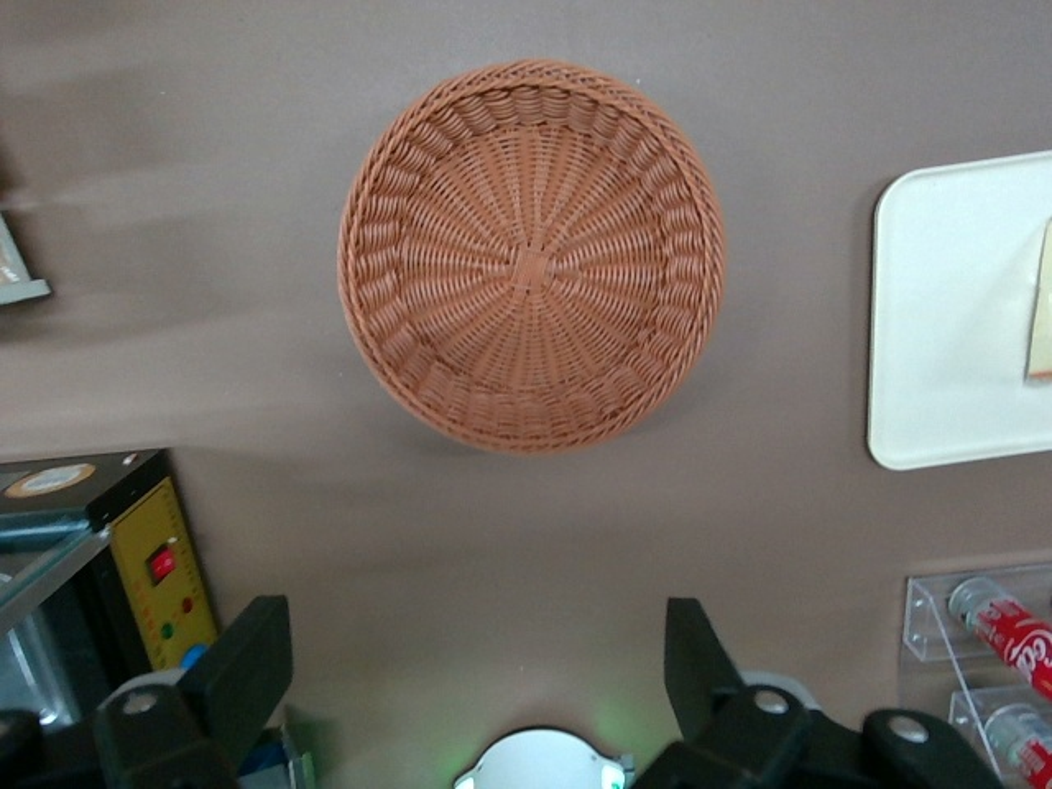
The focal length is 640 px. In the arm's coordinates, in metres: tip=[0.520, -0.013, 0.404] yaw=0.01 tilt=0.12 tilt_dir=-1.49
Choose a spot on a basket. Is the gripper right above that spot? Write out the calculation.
Basket: pixel (530, 253)
Spot straight below the gripper: (508, 333)
Gap right in the picture ≈ 0.019 m
Gap up in the picture ≈ 0.065 m
Picture right, in the arm's axes = (cos(yaw), sin(yaw)) = (cos(0.01), sin(0.01)) = (1.000, 0.010)
Picture up, in the arm's axes = (-sin(yaw), cos(yaw)) = (-0.010, 1.000)
Move = gap right · picture right + gap up · picture up = 0.019 · (1.000, 0.010) + 0.065 · (-0.010, 1.000) = (0.018, 0.065) m
Target = tip + move = (0.520, -0.013) + (0.018, 0.065) = (0.538, 0.052) m
Distance to move = √(0.018² + 0.065²) = 0.067 m
Lined up (within 0.02 m)? 0.067 ≥ 0.02, so no
